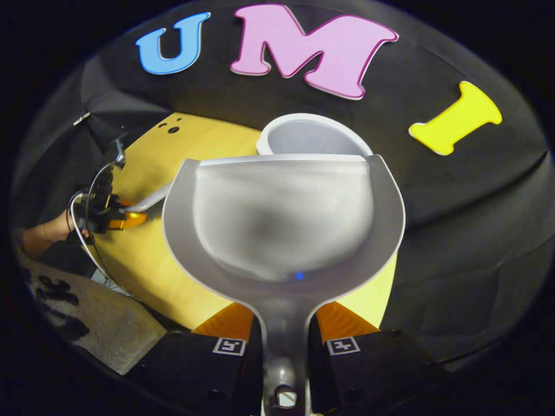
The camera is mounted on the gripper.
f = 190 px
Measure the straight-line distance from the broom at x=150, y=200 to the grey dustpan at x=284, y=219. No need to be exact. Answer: Straight line: 341mm.
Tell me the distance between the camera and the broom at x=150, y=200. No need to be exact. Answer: Maybe 347mm.
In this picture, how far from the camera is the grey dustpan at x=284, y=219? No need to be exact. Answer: It's about 175mm away.
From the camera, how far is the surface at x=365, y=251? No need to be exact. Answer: 147mm.
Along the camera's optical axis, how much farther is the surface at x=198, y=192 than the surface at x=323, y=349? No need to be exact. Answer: About 120mm.
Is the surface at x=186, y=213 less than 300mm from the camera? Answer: yes
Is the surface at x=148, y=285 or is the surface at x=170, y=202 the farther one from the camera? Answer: the surface at x=148, y=285
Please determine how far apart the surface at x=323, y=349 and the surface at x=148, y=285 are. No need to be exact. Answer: They're about 484mm apart.
